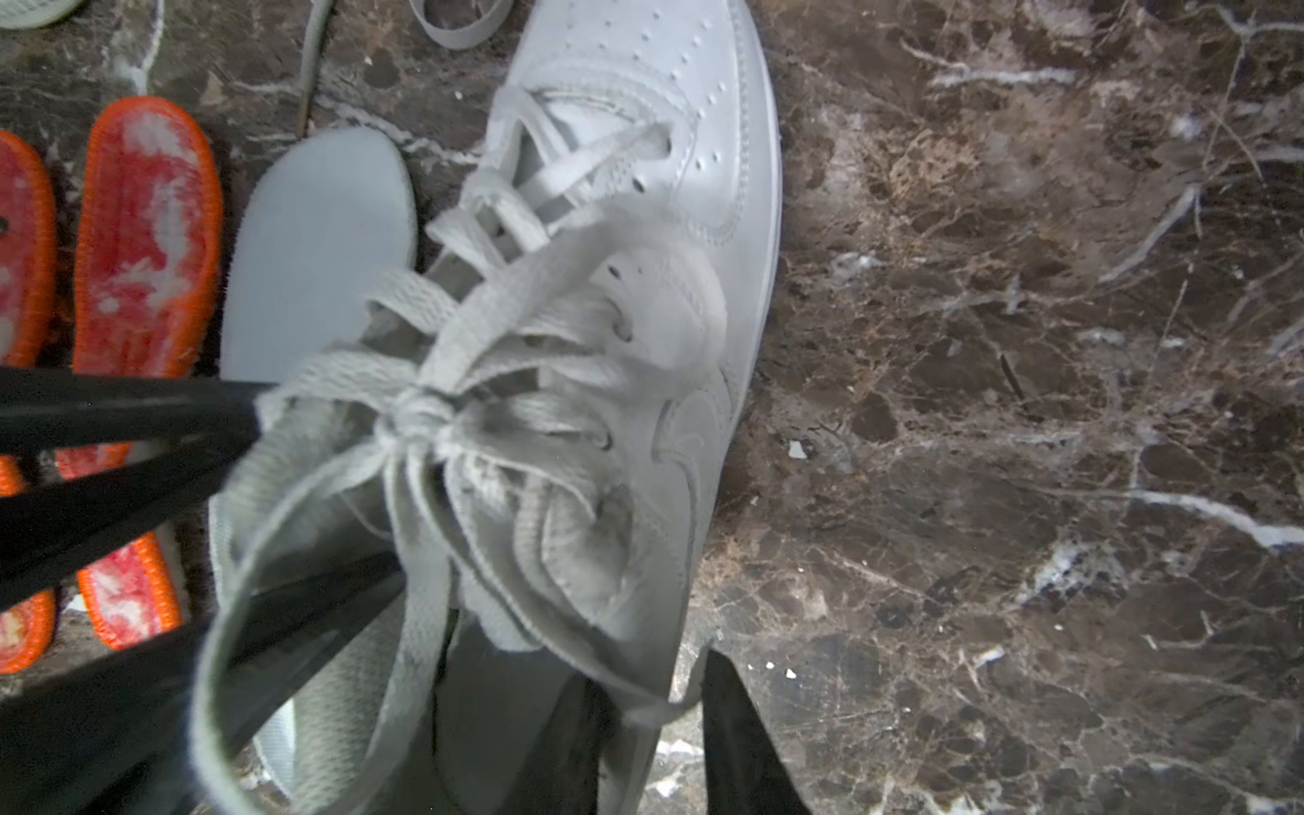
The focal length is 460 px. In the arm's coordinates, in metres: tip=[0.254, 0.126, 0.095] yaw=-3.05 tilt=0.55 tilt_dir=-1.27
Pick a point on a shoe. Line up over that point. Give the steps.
Shoe: at (504, 439)
Where the gripper would land: (647, 680)
Offset right in the image ≈ -0.019 m
Offset up in the image ≈ 0.045 m
Image right, in the arm's axes = (cos(yaw), sin(yaw)) = (cos(-3.05), sin(-3.05)) = (-0.996, -0.091)
Image up, in the arm's axes = (-sin(yaw), cos(yaw)) = (0.091, -0.996)
Move = offset right × image right + offset up × image up = -0.019 × (-0.996, -0.091) + 0.045 × (0.091, -0.996) = (0.023, -0.043) m
Target = tip + move = (0.254, 0.126) + (0.023, -0.043) = (0.277, 0.083) m
Length of the move = √(0.023² + (-0.043)²) = 0.049 m
Lined up to begin with (within 0.02 m)? 0.049 ≥ 0.02, so no
